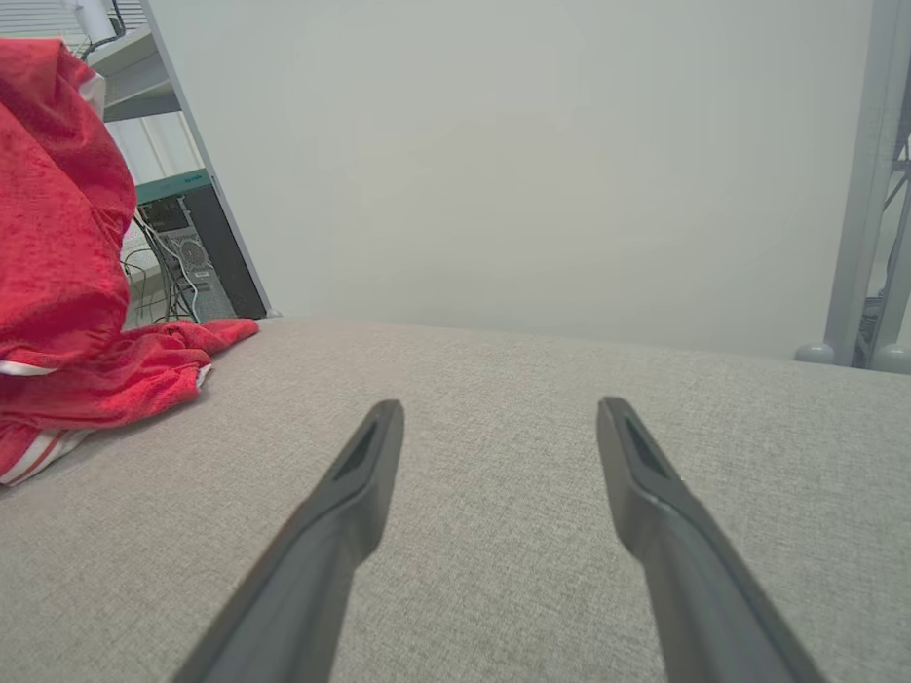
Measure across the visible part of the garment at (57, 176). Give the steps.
Real span ≈ 27.2 cm
Opposite edges: (37, 39), (96, 431)
Apparent span = sqrt((96 - 37)^2 + (431 - 39)^2) = 396 px
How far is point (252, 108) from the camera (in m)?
0.740
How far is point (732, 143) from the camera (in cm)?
47.3
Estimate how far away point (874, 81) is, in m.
0.405
